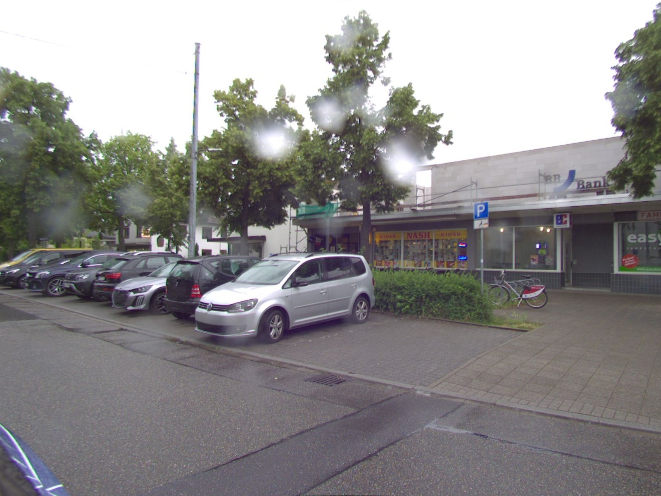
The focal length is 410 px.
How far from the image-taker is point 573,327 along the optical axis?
872 centimetres

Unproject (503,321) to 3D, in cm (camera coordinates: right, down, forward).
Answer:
(414, 170, 970)

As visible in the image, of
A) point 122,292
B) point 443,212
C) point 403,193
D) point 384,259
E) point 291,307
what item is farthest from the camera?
point 384,259

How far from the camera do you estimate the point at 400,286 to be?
10.9 m

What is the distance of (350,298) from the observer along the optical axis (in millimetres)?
9220

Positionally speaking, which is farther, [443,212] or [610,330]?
[443,212]

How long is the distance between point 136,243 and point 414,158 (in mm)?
49385

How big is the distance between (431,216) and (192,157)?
13262 mm

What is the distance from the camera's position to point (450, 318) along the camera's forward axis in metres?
10.00

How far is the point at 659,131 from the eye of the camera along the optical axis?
9.61m

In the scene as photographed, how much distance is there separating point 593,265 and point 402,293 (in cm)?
1262

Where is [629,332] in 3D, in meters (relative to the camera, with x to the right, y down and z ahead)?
(6.08, 1.66, 8.13)

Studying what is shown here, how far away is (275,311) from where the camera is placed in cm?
756

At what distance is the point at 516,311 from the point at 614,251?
33.3ft

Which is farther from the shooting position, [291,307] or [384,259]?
[384,259]

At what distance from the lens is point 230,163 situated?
68.4 ft

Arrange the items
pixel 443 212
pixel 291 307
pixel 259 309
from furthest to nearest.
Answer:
1. pixel 443 212
2. pixel 291 307
3. pixel 259 309

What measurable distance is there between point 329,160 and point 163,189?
710 inches

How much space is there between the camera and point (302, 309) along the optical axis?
8138 mm

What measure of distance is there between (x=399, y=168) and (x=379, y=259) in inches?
400

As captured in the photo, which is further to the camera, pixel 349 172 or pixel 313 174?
pixel 349 172

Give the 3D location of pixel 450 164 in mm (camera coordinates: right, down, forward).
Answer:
(6256, -4221, 21284)

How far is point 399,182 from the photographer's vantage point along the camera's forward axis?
57.3 feet
